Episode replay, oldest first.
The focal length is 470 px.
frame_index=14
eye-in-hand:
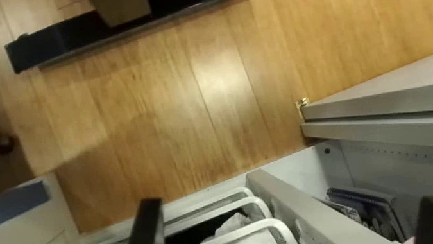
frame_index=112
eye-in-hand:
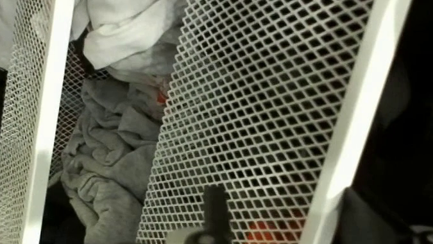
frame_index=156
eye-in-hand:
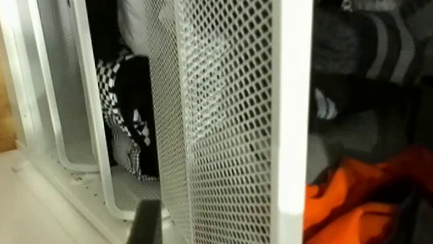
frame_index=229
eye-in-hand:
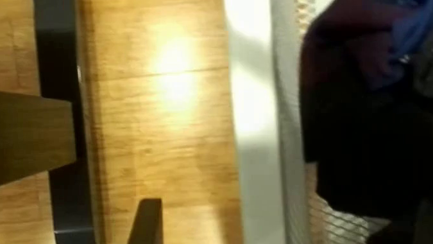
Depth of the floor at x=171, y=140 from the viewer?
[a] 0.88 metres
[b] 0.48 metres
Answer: [a]
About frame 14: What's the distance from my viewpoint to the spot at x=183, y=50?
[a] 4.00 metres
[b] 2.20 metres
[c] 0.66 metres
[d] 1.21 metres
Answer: [d]
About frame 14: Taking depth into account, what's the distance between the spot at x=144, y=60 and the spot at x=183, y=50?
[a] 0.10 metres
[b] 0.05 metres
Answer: [a]
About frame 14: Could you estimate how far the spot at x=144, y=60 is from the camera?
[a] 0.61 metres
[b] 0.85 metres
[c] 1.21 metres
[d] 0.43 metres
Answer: [c]
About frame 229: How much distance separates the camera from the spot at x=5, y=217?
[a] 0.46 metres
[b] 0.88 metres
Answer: [b]
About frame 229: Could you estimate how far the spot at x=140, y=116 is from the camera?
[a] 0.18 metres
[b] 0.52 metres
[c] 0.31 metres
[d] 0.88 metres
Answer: [d]
